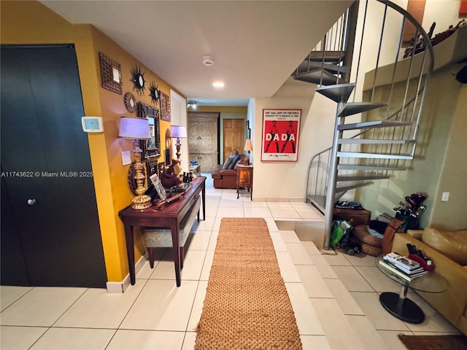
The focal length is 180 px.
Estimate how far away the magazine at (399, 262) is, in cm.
183.9
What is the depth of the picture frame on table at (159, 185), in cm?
178.8
